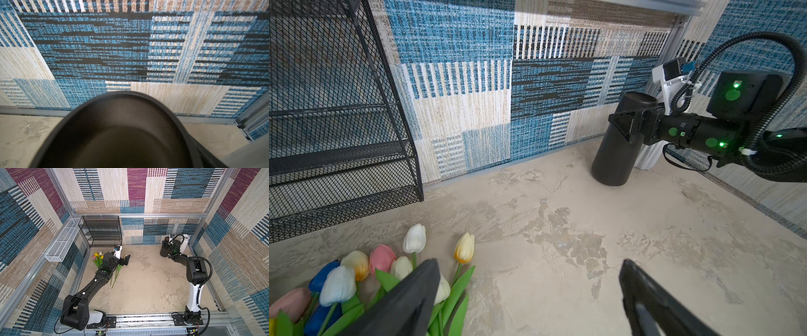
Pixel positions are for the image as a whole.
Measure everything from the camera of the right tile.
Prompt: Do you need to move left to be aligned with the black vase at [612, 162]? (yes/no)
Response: No.

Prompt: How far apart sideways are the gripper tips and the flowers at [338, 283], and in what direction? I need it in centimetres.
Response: Left by 24.6 centimetres.

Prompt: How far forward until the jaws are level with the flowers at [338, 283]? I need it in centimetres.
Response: About 9.6 centimetres.

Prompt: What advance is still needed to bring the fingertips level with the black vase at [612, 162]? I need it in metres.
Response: About 0.360 metres.

